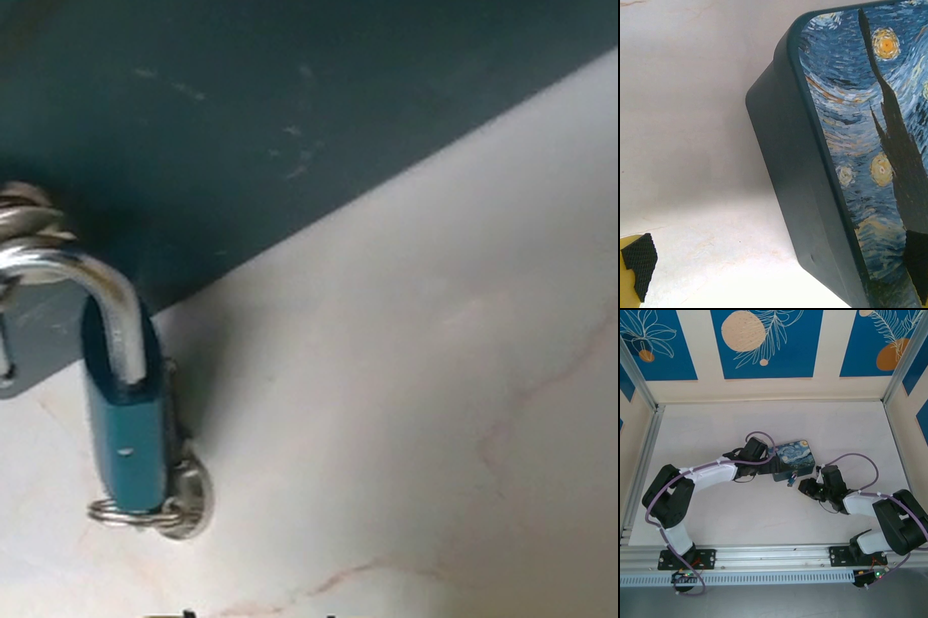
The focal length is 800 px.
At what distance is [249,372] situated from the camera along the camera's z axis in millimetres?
120

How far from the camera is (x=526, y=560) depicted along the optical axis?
0.294 ft

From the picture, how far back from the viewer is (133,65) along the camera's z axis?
6.9 cm

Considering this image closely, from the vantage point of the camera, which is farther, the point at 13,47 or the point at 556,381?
the point at 556,381

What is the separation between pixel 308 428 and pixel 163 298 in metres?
0.033

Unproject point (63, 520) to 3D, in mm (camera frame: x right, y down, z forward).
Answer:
(-49, 42, 152)

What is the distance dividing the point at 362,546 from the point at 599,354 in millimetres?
40

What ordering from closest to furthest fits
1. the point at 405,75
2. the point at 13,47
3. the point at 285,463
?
the point at 13,47
the point at 405,75
the point at 285,463

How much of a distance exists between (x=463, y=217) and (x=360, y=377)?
0.081ft

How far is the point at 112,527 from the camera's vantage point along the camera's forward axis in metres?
0.142

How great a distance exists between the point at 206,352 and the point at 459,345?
0.149 feet

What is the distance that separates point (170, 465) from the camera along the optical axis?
11.5 centimetres

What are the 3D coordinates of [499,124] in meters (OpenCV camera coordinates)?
(0.022, -0.021, 0.095)

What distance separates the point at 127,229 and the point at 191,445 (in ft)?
0.143

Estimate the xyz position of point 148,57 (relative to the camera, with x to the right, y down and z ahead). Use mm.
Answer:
(-14, -21, 68)

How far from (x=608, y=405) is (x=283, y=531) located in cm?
5.1

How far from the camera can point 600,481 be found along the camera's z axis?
85mm

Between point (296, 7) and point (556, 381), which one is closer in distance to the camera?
point (296, 7)

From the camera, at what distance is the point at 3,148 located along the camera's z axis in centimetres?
7.3

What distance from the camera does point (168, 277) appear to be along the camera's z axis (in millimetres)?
119

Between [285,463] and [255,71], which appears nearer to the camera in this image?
[255,71]

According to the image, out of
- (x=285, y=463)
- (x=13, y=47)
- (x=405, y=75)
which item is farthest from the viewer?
(x=285, y=463)

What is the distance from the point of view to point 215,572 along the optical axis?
0.123 metres
